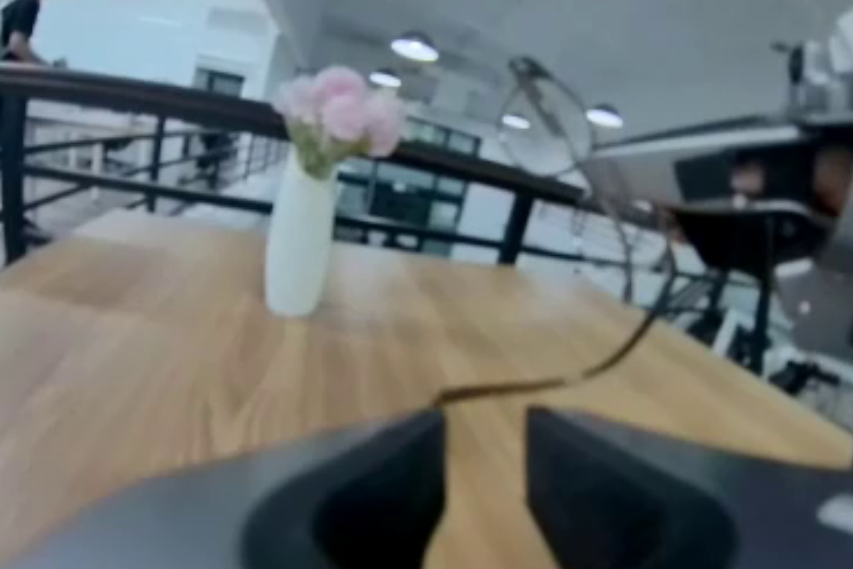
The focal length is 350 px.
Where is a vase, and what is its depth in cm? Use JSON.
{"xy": [301, 234], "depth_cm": 38.1}
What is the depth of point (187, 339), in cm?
28.9
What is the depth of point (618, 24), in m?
3.962
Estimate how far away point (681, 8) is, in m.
3.345
